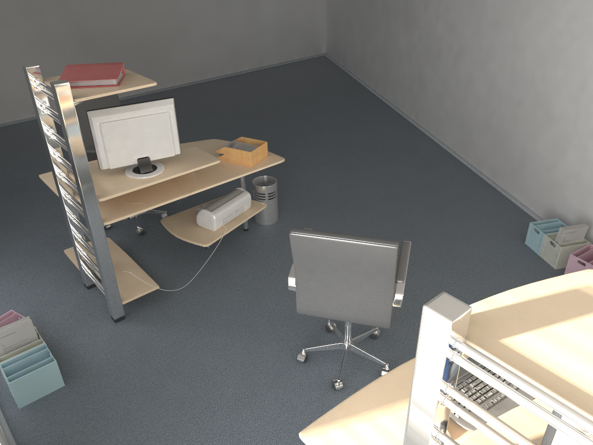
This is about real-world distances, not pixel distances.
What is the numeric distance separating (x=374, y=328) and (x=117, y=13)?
5.96 meters

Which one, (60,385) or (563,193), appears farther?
(563,193)

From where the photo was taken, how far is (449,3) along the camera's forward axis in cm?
535

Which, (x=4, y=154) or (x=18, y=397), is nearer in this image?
(x=18, y=397)

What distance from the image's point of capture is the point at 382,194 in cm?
486

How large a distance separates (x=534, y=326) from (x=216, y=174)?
2.73 meters

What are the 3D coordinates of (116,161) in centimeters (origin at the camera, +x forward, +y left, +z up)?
(316, 111, 38)

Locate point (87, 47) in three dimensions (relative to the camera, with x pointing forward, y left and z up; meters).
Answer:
(6.94, 2.83, 2.36)

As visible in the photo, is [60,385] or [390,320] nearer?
[390,320]

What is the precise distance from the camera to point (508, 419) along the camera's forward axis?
1.63m

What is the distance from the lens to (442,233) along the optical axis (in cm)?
424

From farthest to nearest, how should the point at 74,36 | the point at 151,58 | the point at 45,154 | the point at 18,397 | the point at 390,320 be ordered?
the point at 151,58, the point at 74,36, the point at 45,154, the point at 18,397, the point at 390,320

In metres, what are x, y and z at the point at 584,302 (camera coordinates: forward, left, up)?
(1.21, -0.68, -0.19)

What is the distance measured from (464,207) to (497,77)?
49.1 inches

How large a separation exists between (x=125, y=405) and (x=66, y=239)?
1.94 m

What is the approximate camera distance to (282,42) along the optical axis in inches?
355

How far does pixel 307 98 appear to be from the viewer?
7.43m

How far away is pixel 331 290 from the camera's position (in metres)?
2.53

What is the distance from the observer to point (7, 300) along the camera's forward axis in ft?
11.7

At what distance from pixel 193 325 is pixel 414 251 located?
1.79m

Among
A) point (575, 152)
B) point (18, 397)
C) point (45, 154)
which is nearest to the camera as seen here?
point (18, 397)

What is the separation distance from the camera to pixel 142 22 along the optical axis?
7292mm

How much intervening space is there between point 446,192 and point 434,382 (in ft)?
13.0
